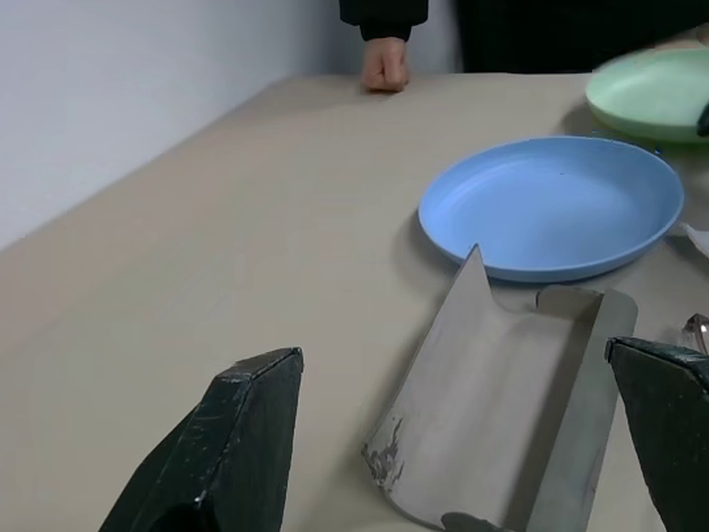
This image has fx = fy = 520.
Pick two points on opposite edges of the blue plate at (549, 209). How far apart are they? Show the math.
Real span ≈ 18.2 cm
Opposite edges: (419, 219), (684, 200)
Span in the image = √((684 − 419)² + (219 − 200)²) = 266 px
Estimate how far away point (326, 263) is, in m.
0.403
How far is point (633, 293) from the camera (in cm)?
31.1
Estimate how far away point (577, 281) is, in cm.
33.3
